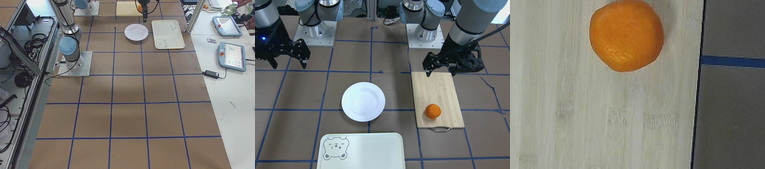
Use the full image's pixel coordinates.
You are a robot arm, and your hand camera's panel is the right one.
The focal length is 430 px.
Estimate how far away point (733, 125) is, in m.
0.483
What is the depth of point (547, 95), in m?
0.470
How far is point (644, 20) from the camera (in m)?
0.410
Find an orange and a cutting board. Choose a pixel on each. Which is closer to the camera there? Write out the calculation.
Orange: pixel (626, 34), depth ≈ 40.8 cm
Cutting board: pixel (544, 149), depth ≈ 47.7 cm
Depths: 40.8 < 47.7
Closer to the camera: orange
